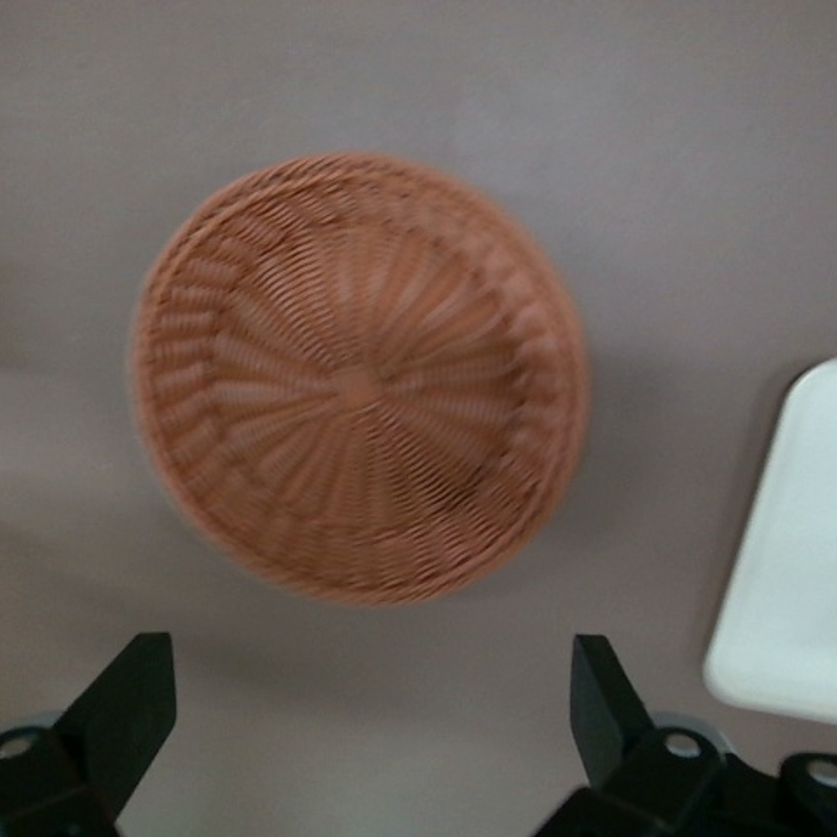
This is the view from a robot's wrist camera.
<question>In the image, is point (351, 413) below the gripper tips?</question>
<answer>no</answer>
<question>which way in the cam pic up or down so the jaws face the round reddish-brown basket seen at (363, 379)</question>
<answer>up</answer>
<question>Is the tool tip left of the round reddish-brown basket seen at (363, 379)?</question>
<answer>no</answer>
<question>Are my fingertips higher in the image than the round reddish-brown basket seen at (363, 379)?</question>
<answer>no</answer>
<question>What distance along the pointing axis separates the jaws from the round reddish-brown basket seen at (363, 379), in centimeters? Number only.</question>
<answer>31.9</answer>
